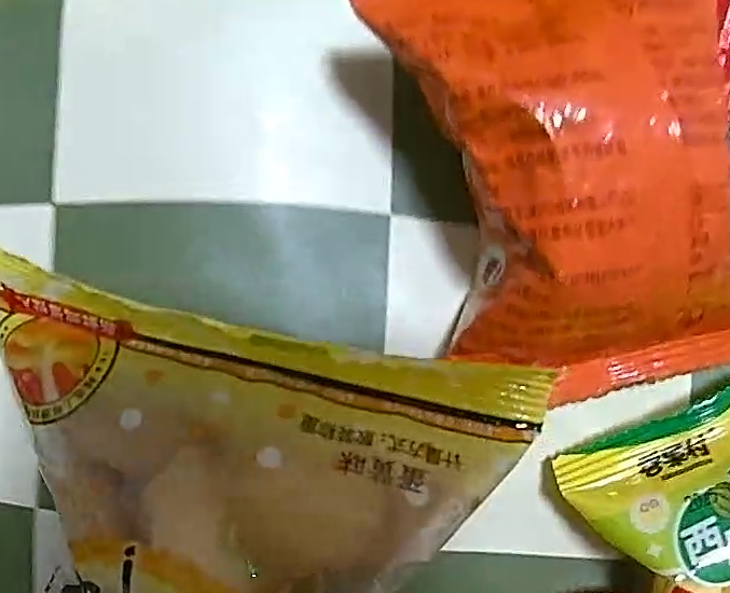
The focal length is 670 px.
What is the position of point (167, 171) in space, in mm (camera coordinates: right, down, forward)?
(-44, -30, 149)

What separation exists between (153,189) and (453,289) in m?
0.071

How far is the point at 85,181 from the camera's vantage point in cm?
14.8

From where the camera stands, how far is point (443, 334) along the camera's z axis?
14.6cm

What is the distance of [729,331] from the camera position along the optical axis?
14.6cm

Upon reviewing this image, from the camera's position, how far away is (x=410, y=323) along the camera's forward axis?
0.146 m

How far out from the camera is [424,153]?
15.4 centimetres

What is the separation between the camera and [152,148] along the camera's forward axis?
150 millimetres

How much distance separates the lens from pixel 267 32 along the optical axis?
156 millimetres

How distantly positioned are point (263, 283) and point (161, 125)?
46 millimetres

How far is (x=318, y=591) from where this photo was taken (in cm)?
8.5

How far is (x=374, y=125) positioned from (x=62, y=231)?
77 millimetres

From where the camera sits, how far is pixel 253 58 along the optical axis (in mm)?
154

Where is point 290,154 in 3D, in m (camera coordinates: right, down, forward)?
(-0.016, -0.033, 0.151)

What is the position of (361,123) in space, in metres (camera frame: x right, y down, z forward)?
(0.001, -0.041, 0.154)
